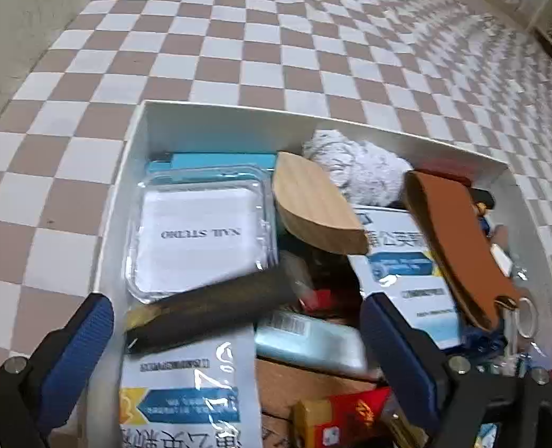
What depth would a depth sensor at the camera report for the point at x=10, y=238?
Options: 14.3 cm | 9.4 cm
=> 14.3 cm
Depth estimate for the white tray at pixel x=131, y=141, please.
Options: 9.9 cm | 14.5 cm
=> 14.5 cm
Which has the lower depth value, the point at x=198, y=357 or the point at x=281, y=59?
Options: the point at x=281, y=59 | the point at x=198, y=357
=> the point at x=198, y=357
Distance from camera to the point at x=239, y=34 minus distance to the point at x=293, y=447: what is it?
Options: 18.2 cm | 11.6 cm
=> 18.2 cm
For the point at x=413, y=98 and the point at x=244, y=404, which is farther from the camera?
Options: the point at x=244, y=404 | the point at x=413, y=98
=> the point at x=413, y=98
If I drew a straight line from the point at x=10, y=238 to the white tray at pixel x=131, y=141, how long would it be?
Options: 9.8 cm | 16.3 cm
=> 9.8 cm
